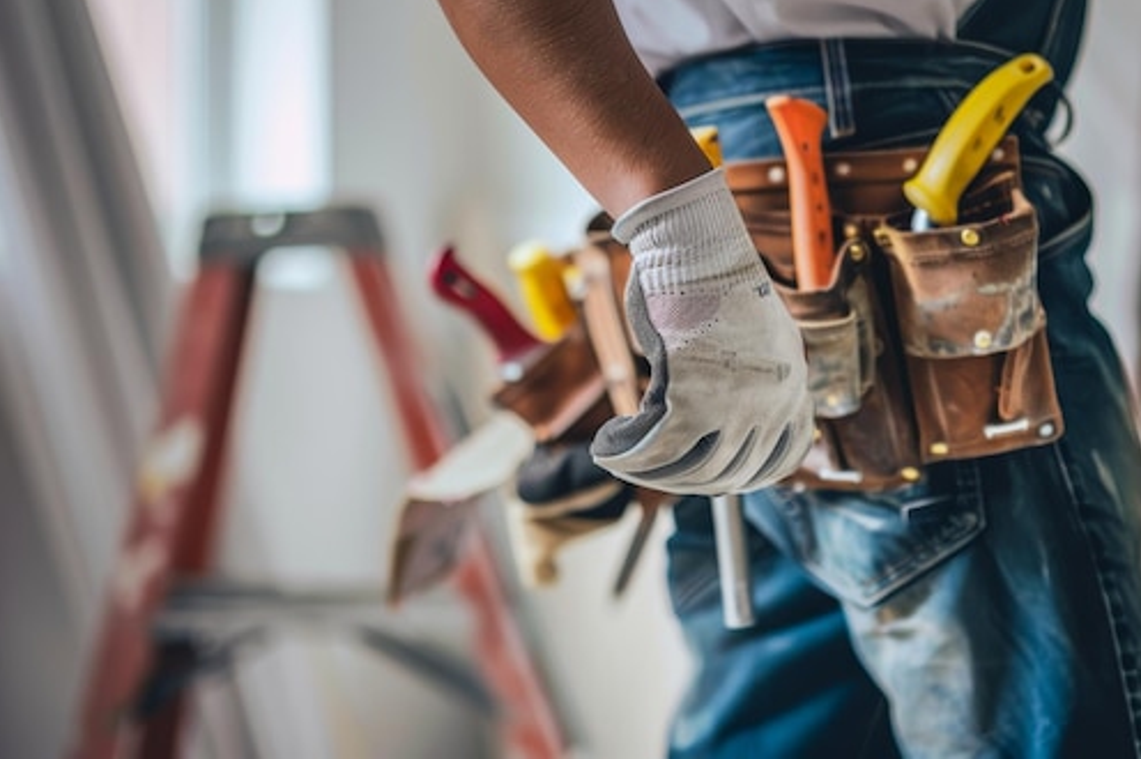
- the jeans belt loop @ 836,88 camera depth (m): 1.31
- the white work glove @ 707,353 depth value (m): 1.19
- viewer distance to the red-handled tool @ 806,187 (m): 1.30
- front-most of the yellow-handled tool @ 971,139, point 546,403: yellow-handled tool @ 971,139
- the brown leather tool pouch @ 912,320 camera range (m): 1.30
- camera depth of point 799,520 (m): 1.39
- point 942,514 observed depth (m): 1.32
